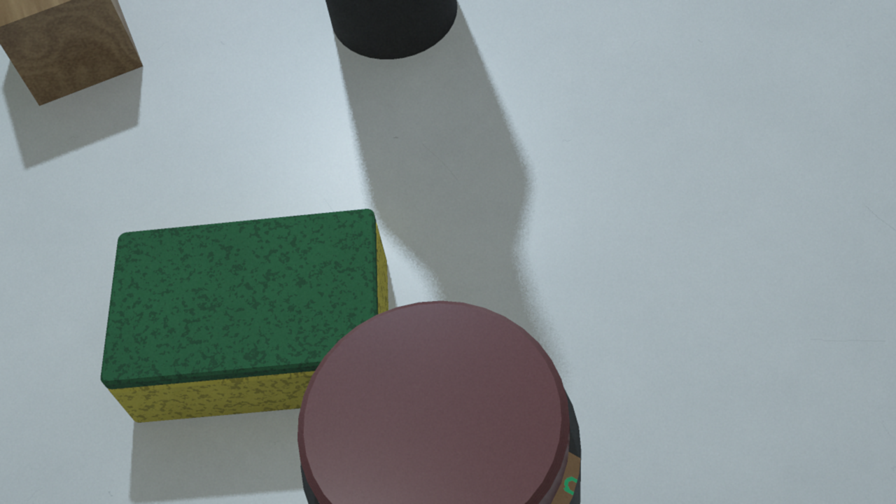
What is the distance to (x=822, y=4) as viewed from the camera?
50.0 centimetres

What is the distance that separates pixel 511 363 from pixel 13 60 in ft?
1.020

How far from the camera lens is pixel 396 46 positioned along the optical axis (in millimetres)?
500

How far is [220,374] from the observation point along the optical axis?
39.0cm

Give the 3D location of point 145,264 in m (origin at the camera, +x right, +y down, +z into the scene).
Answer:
(-0.113, 0.005, 0.416)

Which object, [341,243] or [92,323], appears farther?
[92,323]

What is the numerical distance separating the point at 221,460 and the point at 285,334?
0.187 ft

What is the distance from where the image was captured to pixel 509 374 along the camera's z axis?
28.2 centimetres

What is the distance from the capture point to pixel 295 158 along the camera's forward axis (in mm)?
482

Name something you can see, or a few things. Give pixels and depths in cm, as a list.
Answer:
- sponge [236,311]: 40.1 cm

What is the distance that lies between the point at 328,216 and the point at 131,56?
0.515 ft

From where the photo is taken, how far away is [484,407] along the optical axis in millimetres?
277

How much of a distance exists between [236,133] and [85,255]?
0.275 feet

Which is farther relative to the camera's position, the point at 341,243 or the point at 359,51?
the point at 359,51

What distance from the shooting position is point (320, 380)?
0.286 metres

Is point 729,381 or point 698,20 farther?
point 698,20

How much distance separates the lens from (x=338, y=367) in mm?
287

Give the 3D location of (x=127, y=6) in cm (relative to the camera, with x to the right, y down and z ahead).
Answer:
(-15.6, -11.9, 54.2)
